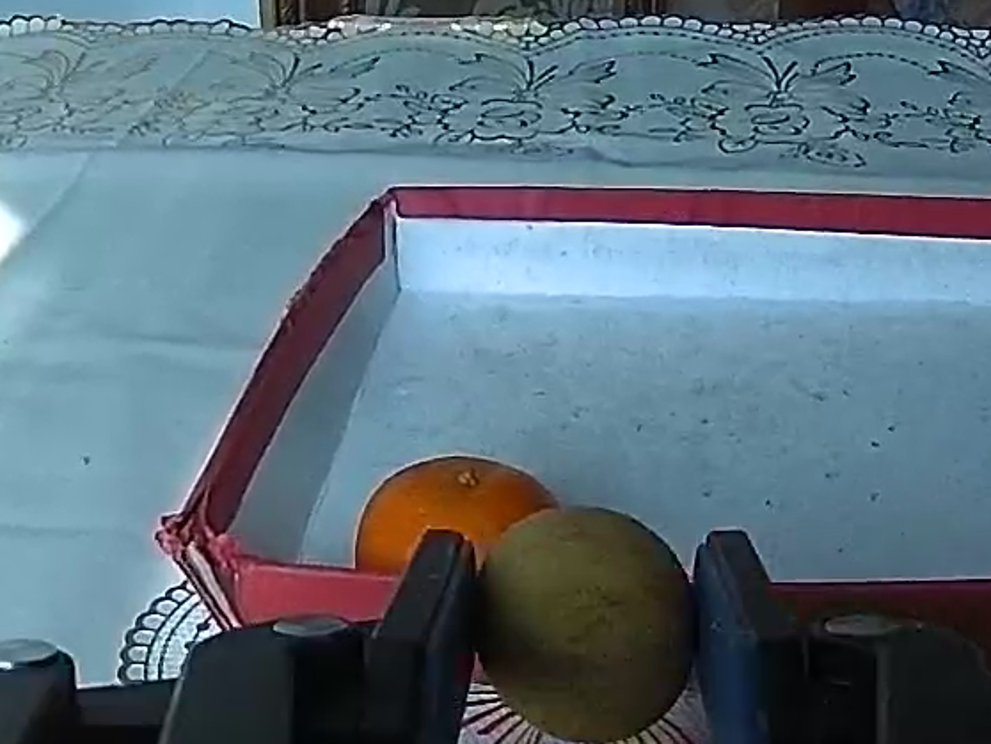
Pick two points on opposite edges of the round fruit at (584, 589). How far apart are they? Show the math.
Physical size ≈ 2.7 cm
Endpoints: (584, 508), (584, 741)
Size in the image = 741 - 508 = 233 px
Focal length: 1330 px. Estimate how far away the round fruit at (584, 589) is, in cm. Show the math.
Depth = focal length * physical size / size in the image = 1330 * 2.7 / 233 = 15.4 cm
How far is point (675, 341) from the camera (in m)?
0.39
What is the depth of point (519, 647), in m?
0.14
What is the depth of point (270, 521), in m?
0.28
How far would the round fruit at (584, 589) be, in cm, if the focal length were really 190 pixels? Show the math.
Depth = focal length * physical size / size in the image = 190 * 2.7 / 233 = 2.2 cm
